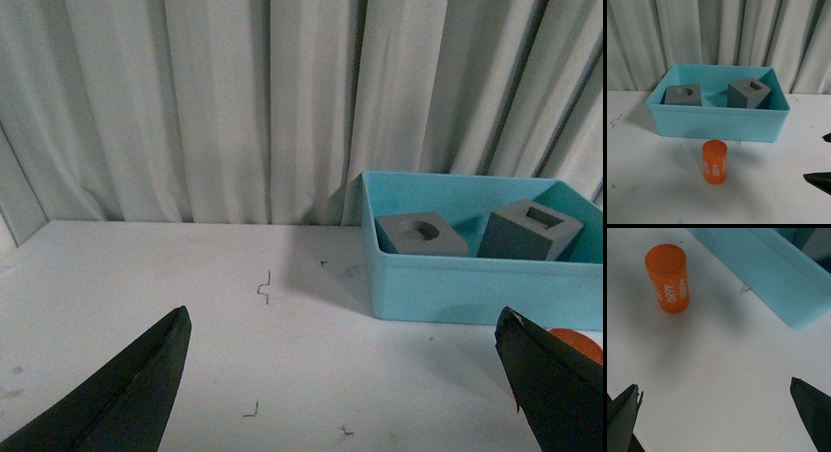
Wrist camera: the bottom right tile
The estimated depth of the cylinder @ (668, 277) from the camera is 0.201 m.
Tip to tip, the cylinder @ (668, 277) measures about 0.089 m.
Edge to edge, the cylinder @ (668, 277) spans 0.041 m.
